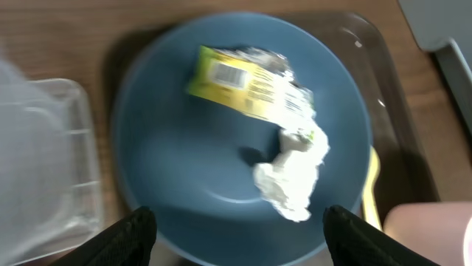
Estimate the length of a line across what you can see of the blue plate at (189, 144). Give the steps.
Physical size ≈ 20.4 cm
Opposite edges: (113, 139), (370, 139)
Size in pixels = 370 - 113 = 257 px
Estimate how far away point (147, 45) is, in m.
0.23
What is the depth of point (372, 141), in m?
0.26
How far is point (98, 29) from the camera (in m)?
0.23
